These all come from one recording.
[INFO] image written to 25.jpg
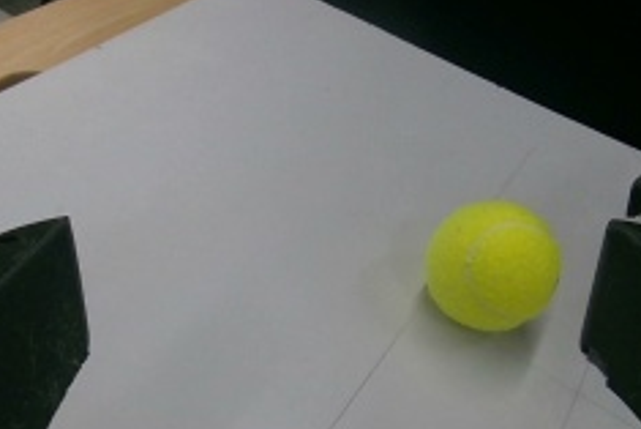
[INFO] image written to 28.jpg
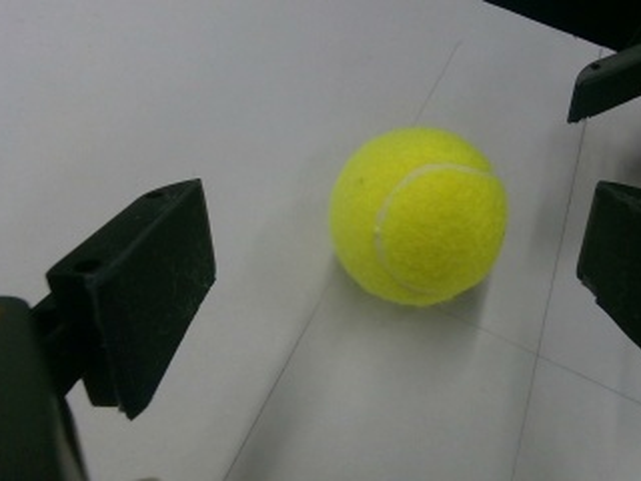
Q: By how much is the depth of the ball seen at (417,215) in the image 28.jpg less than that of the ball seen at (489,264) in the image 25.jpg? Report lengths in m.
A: 0.141 meters.
